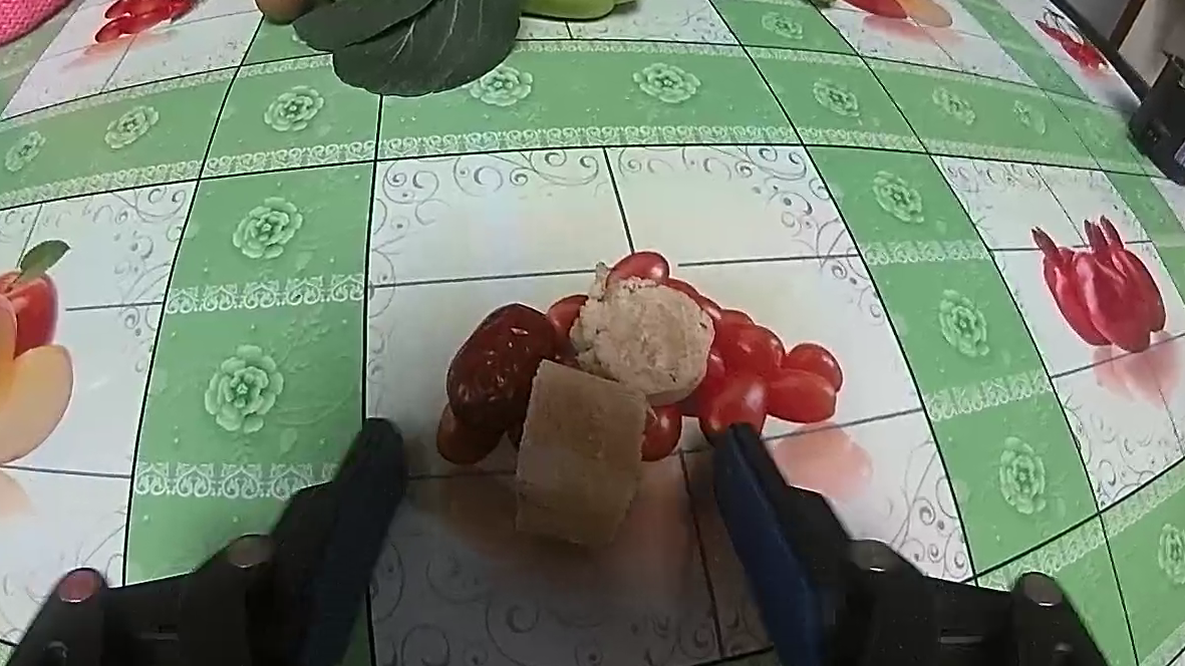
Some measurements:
**Question:** If you slide a sheet of paper up over the printed photo from its bottom edge, which of the pale crumbly round or the tan block at column 581, row 468 gets hidden first?
**Answer:** the tan block

**Question:** Which is nearer to bumping into the bottom border of the picture: the pale crumbly round or the tan block at column 581, row 468?
**Answer:** the tan block

